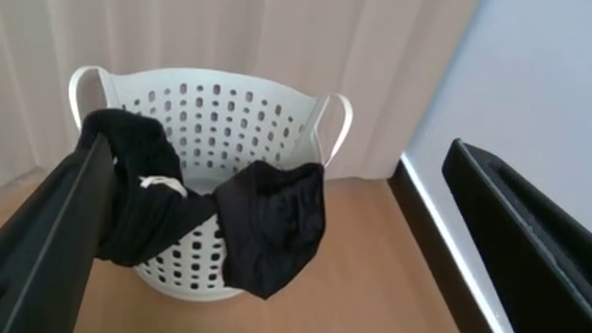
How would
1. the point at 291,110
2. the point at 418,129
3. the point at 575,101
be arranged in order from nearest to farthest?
the point at 575,101 → the point at 291,110 → the point at 418,129

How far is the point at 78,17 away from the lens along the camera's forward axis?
75.7cm

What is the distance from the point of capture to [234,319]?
0.89 m

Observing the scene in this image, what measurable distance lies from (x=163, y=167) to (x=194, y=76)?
0.31 m

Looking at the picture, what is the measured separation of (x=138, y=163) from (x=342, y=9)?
47.5 centimetres

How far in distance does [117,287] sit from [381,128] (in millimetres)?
686

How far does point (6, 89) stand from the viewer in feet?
2.80

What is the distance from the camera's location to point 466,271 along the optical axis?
976mm

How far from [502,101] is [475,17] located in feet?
0.60

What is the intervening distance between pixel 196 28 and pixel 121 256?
0.47 meters

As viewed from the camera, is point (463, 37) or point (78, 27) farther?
point (463, 37)

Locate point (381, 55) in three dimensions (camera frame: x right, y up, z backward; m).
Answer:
(0.170, 0.223, -0.949)

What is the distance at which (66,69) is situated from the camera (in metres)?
0.80

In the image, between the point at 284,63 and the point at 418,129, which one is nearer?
the point at 284,63

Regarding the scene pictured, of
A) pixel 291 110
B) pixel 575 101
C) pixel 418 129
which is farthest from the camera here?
pixel 418 129

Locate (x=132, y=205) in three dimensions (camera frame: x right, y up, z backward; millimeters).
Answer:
(-212, -51, -575)

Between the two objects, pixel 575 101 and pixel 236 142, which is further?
pixel 236 142

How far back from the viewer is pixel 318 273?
3.303 feet

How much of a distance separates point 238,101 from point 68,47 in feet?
1.13

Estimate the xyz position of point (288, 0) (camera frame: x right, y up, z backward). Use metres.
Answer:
(-0.014, 0.296, -0.826)

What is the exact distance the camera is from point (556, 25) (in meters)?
0.76

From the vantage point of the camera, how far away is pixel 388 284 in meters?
1.03

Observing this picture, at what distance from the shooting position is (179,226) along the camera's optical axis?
616mm
